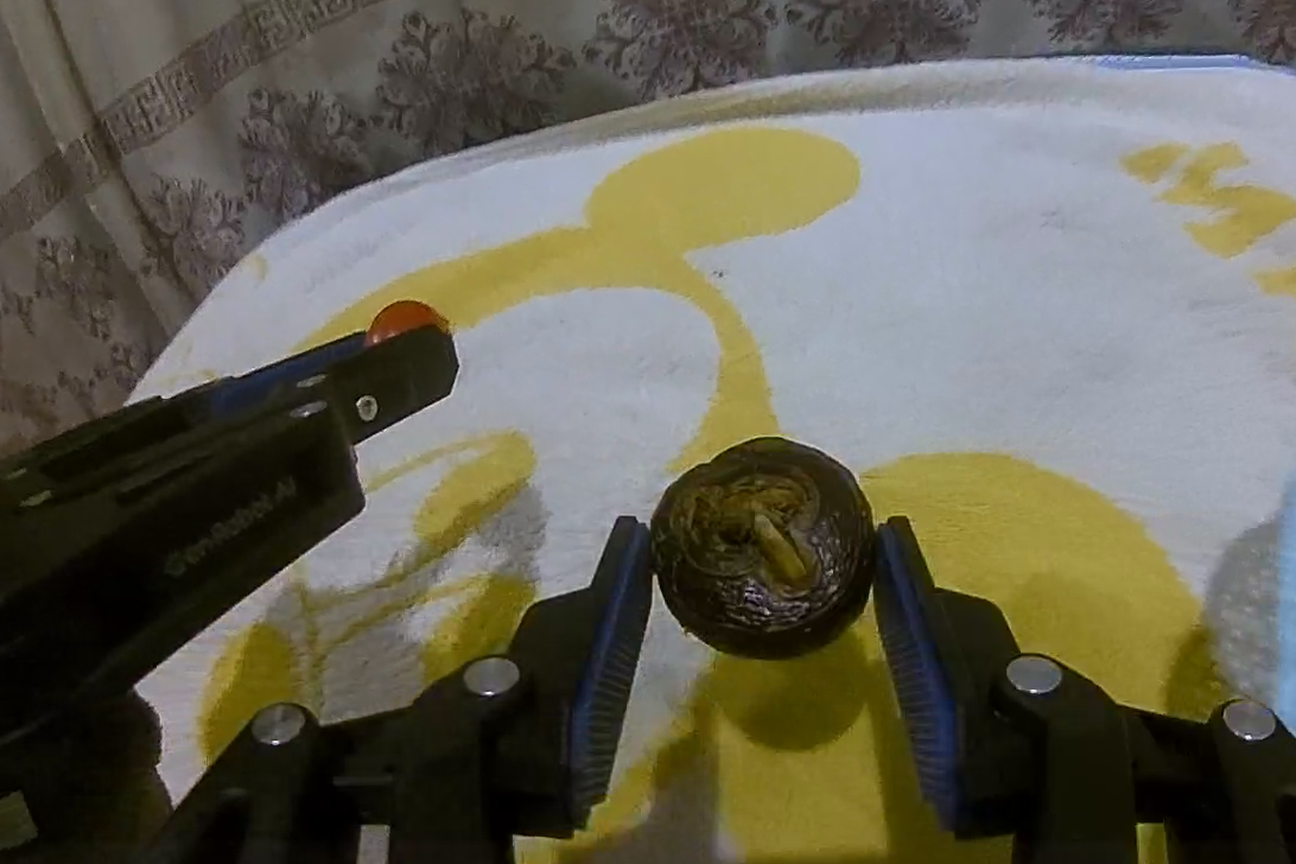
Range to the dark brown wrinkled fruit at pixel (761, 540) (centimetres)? 11.1
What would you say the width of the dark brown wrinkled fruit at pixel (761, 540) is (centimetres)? 3.5
